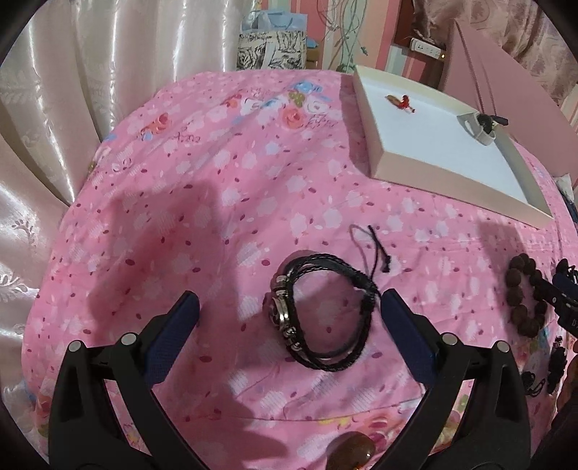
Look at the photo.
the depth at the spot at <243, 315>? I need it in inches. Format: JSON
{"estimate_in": 4.7}
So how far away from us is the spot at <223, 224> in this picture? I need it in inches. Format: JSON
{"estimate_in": 5.9}
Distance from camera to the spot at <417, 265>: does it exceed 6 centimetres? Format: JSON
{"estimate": true}
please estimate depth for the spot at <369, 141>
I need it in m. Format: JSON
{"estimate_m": 0.197}
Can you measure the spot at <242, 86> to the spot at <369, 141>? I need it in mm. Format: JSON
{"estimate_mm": 193}
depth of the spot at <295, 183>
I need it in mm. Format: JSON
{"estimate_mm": 164}
